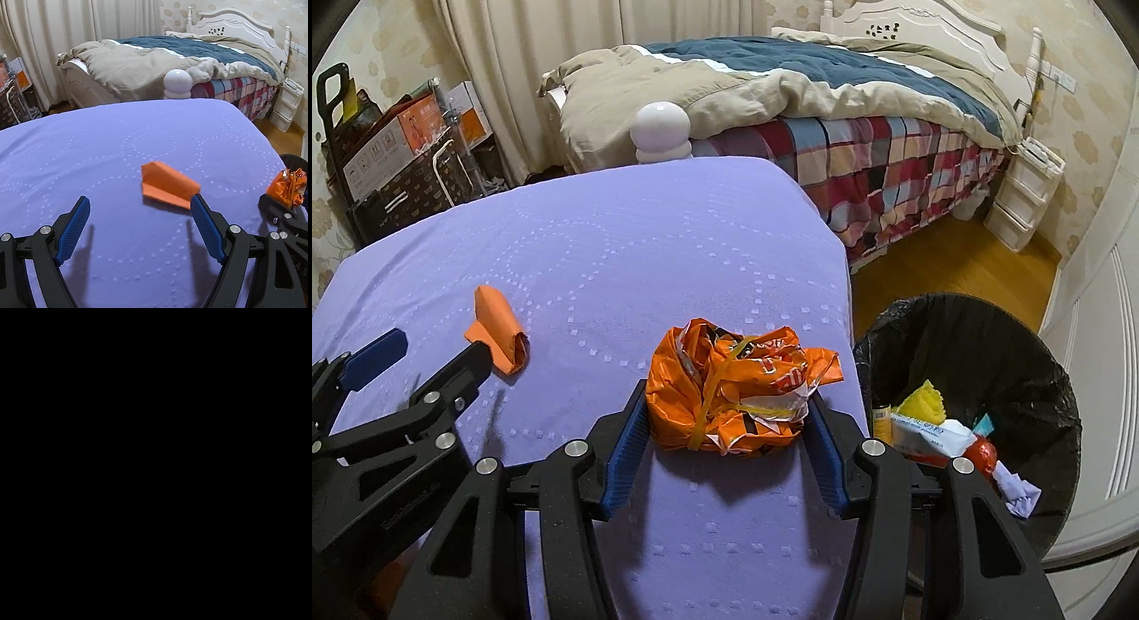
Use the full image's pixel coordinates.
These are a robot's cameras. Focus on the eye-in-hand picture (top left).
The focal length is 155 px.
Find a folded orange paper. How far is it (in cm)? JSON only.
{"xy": [168, 187], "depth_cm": 13.5}
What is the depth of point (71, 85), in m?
1.23
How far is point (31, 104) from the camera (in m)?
1.34
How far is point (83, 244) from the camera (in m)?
0.11
